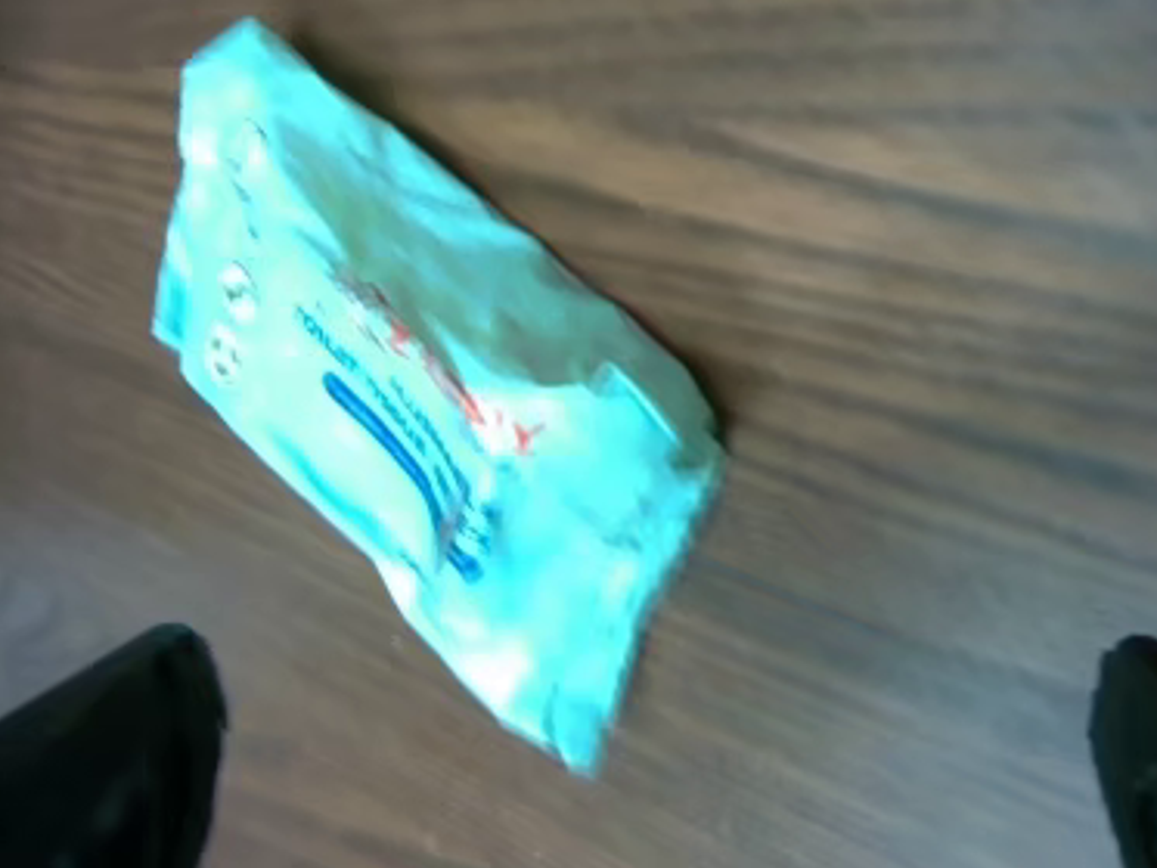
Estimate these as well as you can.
Width of the teal wipes pack please. roughly 0.061 m
Actual length of the teal wipes pack, please. roughly 0.113 m
